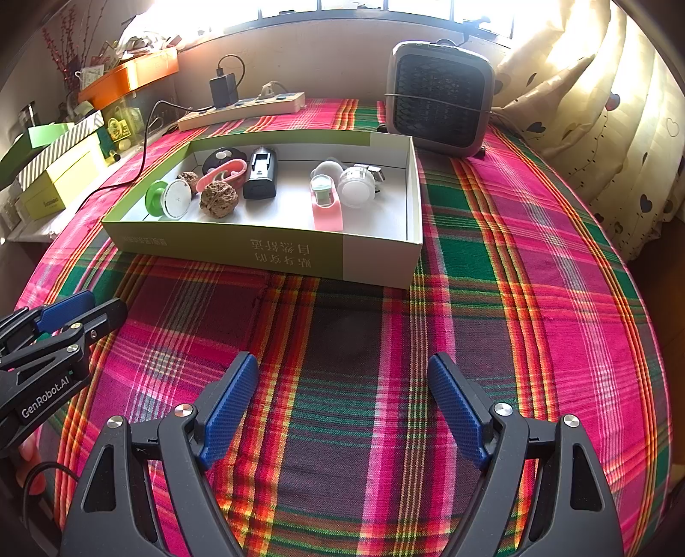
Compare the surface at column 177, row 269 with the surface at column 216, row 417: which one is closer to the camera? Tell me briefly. The surface at column 216, row 417 is nearer the lens.
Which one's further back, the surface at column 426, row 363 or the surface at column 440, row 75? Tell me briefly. The surface at column 440, row 75 is further away.
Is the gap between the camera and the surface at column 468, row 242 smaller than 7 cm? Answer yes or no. No.
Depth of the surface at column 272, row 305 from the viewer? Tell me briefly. Close to 14.1 cm.
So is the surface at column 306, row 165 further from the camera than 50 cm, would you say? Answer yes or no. No.
